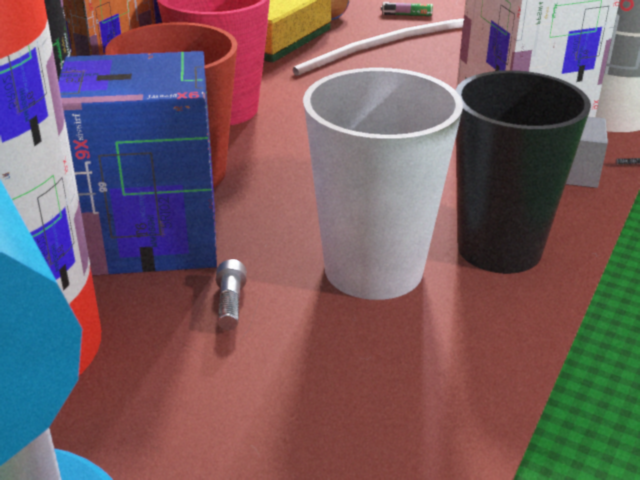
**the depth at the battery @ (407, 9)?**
around 767 millimeters

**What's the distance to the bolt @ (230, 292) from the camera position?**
around 431 millimeters

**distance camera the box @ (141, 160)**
around 425 millimeters

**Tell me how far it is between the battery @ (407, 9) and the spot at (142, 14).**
around 272 millimeters

